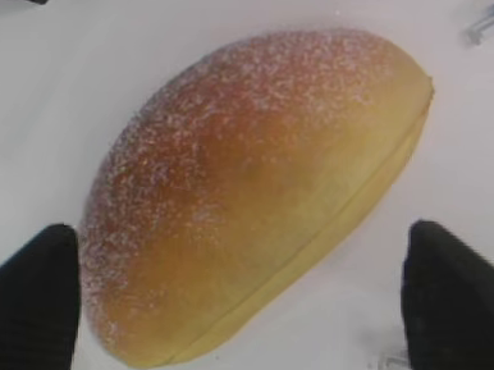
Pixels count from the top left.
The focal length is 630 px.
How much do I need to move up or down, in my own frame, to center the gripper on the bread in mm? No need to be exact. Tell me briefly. Roughly 3 millimetres up.
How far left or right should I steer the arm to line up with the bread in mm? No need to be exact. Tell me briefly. About 4 millimetres right, I think.
